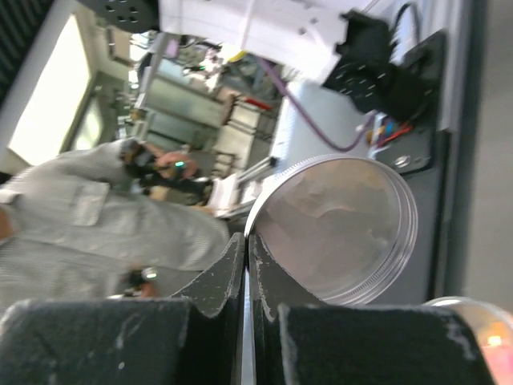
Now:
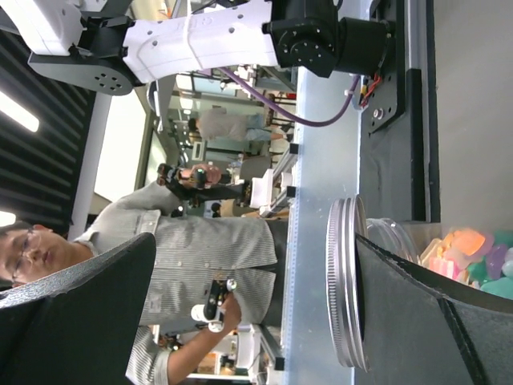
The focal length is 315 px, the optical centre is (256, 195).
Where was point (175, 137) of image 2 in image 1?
[116, 109]
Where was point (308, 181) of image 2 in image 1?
hidden
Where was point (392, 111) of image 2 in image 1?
[421, 163]
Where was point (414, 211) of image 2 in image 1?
[431, 261]
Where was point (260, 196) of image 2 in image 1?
[222, 198]
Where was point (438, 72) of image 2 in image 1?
[480, 143]
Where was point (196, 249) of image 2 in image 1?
[145, 241]
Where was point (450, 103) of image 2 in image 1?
[491, 175]
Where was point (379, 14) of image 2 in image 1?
[418, 68]
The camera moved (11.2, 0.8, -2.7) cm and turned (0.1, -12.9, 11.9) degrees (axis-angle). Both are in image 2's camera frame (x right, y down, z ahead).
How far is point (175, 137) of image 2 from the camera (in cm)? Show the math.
In image 1: (116, 109)
Lens distortion: small
Without the rotation = (116, 109) rotated by (-0.1, 12.9, -11.9) degrees = (181, 137)
Shift in x = 181 - 175 = 6 px, too small to triangulate
Estimated depth: about 505.9 cm
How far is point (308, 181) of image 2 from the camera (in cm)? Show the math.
In image 1: hidden, so can't triangulate
Estimated depth: about 72.8 cm
